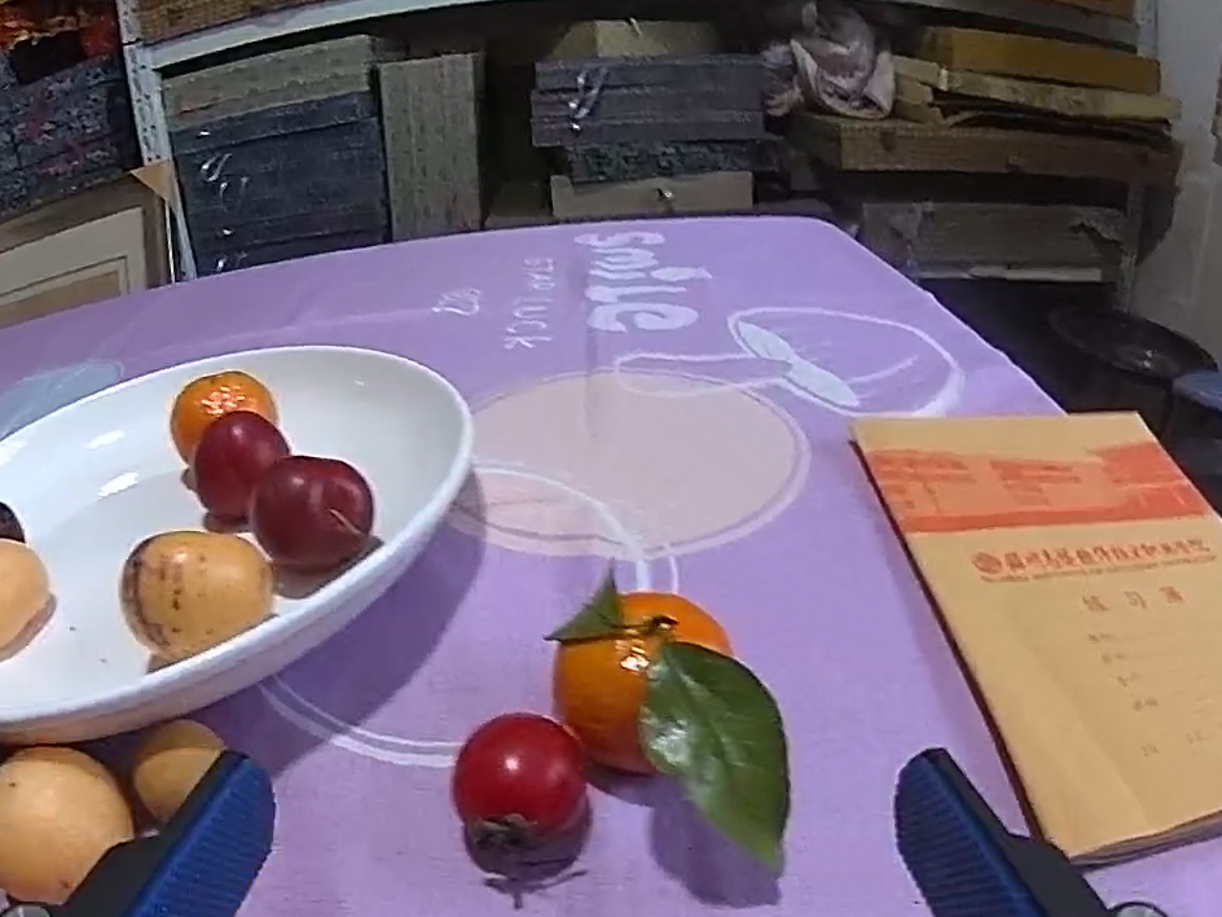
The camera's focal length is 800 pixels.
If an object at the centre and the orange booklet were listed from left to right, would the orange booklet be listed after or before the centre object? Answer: after
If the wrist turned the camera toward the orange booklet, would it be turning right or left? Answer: right
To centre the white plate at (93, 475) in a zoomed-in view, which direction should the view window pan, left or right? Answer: left
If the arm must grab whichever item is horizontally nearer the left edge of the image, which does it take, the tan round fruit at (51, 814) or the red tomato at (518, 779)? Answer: the tan round fruit
